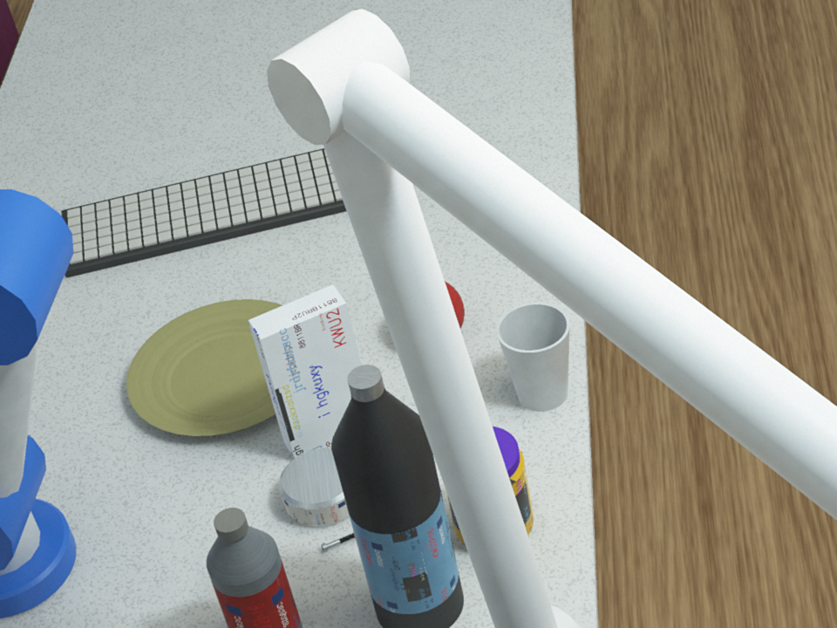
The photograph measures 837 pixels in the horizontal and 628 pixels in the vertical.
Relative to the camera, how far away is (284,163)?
2.273 meters

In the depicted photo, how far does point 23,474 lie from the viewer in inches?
69.03

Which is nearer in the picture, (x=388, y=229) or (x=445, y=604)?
(x=388, y=229)

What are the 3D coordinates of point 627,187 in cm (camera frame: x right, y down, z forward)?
(38.6, -23.3, 323.7)

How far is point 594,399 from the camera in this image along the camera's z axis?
9.322 feet

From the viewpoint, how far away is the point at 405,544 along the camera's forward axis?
1.593 m

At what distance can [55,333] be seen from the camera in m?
2.114

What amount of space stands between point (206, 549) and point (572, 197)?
0.658m

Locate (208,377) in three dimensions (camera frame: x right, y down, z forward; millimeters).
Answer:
(-240, 72, 2006)

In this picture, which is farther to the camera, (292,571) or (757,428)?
(292,571)

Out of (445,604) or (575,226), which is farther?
(445,604)

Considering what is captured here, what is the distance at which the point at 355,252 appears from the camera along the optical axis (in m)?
2.140

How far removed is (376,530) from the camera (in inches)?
62.31

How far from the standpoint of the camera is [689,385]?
1026mm

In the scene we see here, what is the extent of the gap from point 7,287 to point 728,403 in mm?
711

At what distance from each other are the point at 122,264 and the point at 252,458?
41.0cm

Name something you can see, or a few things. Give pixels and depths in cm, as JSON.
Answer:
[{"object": "bolt", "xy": [336, 542], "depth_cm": 178.4}, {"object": "can", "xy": [313, 489], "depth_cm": 180.5}]

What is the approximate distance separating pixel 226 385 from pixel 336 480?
24.3cm
